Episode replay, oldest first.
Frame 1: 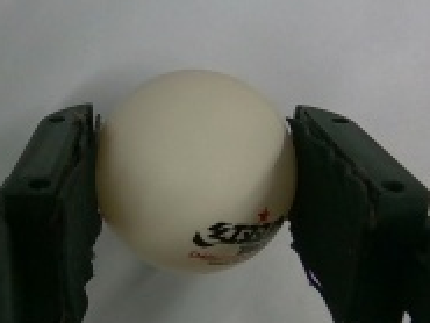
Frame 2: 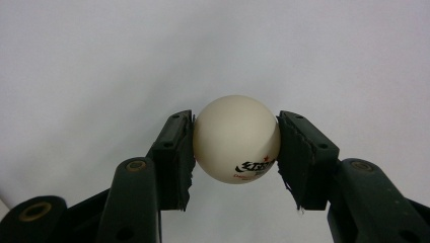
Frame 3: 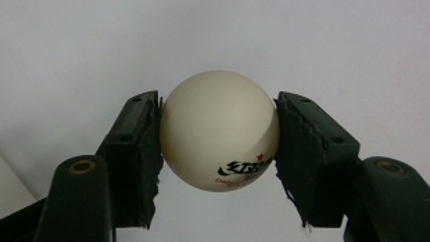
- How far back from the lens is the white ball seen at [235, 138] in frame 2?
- I'd estimate 7.7 centimetres.
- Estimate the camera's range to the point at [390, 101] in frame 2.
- Around 18.0 centimetres.
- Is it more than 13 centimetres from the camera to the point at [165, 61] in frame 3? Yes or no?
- yes
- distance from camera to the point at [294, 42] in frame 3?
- The point at [294, 42] in frame 3 sits about 25.3 centimetres away.
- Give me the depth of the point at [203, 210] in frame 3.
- About 22.6 centimetres.
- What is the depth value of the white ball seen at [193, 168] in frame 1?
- Around 7.6 centimetres.
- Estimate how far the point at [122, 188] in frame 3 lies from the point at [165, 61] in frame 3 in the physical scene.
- My estimate is 18.0 centimetres.
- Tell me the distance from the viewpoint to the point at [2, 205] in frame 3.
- 16.9 centimetres or so.
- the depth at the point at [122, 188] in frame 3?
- 7.6 centimetres from the camera.
